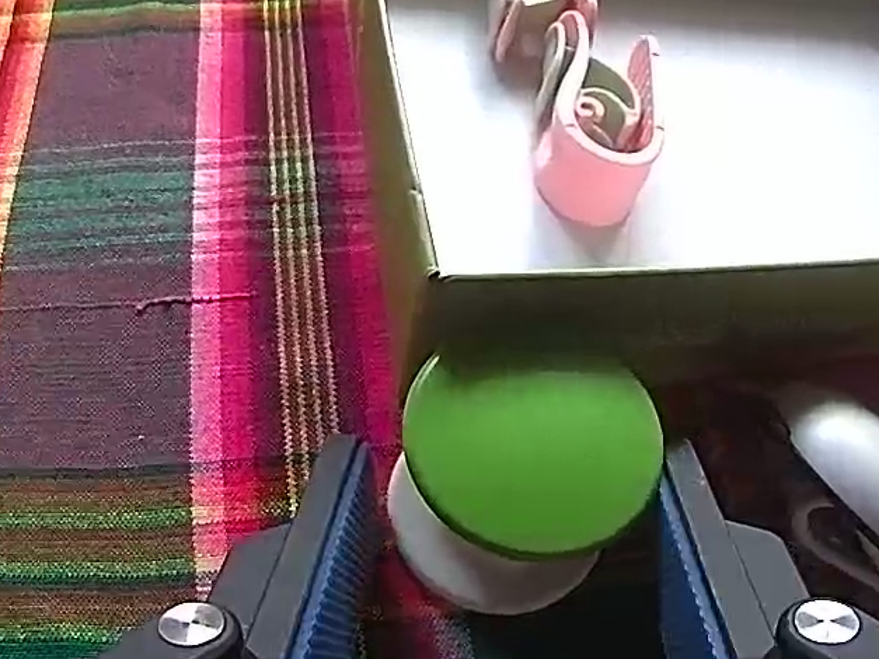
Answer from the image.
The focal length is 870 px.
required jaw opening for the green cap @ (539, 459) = 3.2 cm
